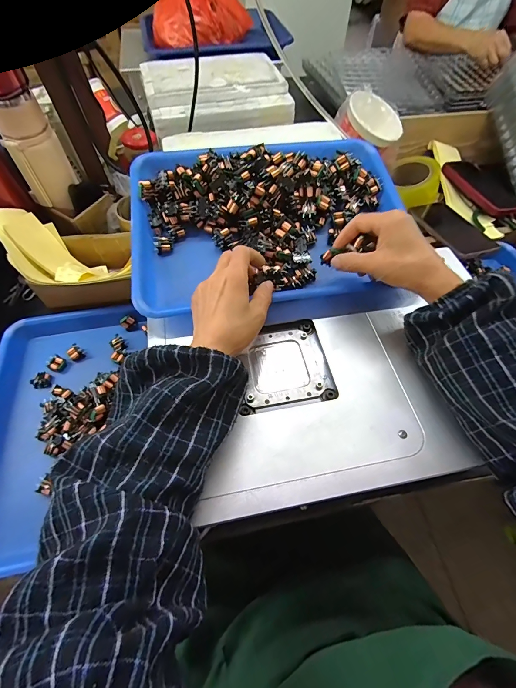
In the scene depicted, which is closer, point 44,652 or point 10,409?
point 44,652

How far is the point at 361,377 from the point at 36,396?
45.0cm

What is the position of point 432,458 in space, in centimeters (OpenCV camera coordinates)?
(14.8, 9.8, 27.0)

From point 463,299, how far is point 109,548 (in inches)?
12.05

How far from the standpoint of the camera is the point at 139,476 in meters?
0.21

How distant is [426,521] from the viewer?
38.90 inches

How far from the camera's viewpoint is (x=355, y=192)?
416 millimetres

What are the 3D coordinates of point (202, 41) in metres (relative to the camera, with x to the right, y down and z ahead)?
(-0.126, -0.692, 0.726)

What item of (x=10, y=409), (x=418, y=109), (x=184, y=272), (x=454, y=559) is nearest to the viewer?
(x=184, y=272)

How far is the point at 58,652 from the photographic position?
0.449 feet

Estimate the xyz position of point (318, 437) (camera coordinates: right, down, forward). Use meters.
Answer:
(0.053, 0.083, 0.282)

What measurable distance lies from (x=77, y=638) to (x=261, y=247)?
330 mm

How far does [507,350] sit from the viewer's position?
252 millimetres

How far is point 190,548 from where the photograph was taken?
0.694 feet

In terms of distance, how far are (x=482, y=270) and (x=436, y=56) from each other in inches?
39.03

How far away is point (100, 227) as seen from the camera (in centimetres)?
55.3

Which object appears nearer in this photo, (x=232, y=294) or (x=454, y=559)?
(x=232, y=294)

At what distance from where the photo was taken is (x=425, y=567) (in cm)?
94.5

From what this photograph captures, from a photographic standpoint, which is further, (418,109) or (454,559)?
(454,559)

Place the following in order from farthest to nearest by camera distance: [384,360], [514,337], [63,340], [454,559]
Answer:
[454,559] → [63,340] → [384,360] → [514,337]

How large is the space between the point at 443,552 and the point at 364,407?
97.1 centimetres

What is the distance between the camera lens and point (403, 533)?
0.99m

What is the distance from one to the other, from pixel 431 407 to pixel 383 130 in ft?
1.88
